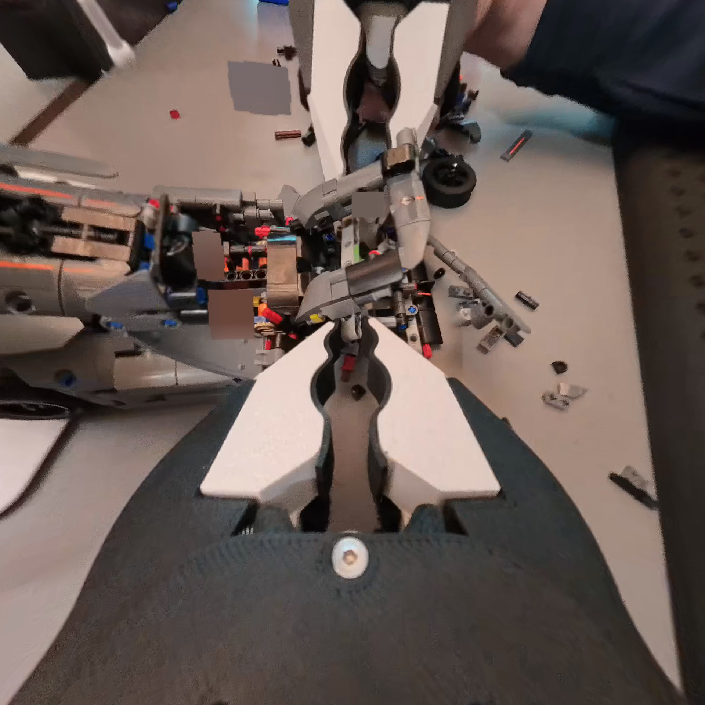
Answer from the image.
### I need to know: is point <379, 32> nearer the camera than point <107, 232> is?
no

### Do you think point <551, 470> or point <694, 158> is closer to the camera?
point <551, 470>

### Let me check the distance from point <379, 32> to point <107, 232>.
17.9 cm

